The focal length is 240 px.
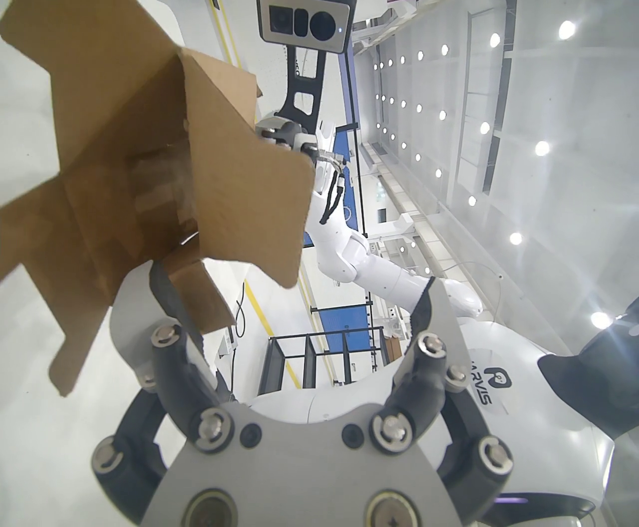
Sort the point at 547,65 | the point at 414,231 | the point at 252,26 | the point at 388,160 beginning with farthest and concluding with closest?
the point at 388,160, the point at 414,231, the point at 547,65, the point at 252,26

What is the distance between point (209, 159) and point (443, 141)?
617.6 centimetres

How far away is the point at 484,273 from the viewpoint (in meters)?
4.433

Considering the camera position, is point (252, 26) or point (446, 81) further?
point (446, 81)

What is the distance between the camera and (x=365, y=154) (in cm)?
640.7

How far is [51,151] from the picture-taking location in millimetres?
218

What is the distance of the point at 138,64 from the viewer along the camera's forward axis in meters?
0.065

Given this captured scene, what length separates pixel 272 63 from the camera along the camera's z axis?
91.77 inches

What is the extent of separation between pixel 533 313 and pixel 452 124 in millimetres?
3714

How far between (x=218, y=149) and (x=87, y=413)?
0.306 meters

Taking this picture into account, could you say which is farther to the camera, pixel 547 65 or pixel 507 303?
pixel 507 303

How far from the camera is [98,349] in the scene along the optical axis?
0.814 feet

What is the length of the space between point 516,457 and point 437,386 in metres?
0.362

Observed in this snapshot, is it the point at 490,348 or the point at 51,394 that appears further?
the point at 490,348

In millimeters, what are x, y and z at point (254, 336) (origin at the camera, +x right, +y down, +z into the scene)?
(-440, 602, 2079)

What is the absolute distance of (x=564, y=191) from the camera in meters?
2.847

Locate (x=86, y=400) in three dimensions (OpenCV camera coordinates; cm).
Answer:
(-22.2, 13.5, 22.5)

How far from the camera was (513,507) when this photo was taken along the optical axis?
0.258 meters

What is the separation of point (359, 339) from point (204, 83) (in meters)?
3.618

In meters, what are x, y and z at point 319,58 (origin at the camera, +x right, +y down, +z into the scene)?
(0.012, -0.171, 0.188)

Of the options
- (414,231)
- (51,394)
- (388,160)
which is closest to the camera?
(51,394)

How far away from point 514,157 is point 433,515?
4950mm

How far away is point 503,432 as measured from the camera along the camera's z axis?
28.3cm
